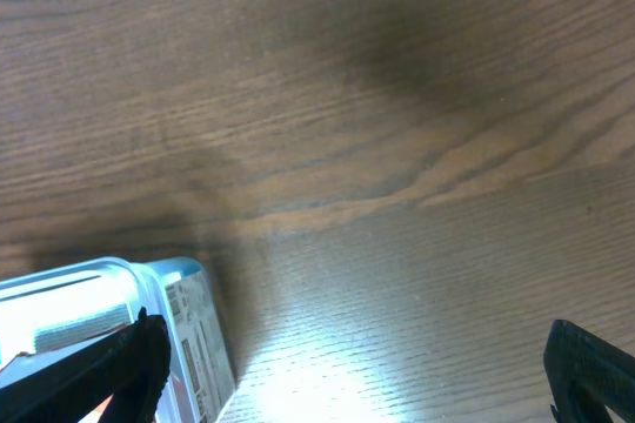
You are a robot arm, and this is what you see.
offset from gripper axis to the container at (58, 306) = left: 17.3cm, then down: 7.0cm
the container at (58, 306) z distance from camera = 21.8cm
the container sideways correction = left: 17.3cm
